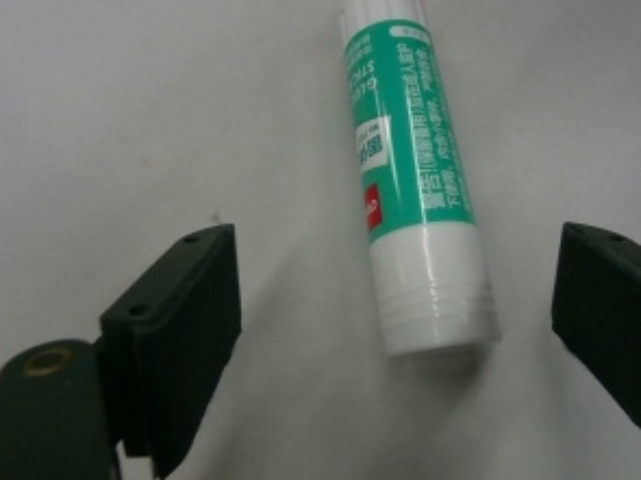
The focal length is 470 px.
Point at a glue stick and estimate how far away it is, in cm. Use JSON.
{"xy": [435, 300], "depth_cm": 9.5}
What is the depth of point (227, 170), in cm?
13.2
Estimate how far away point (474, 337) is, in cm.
9.4
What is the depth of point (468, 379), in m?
0.115
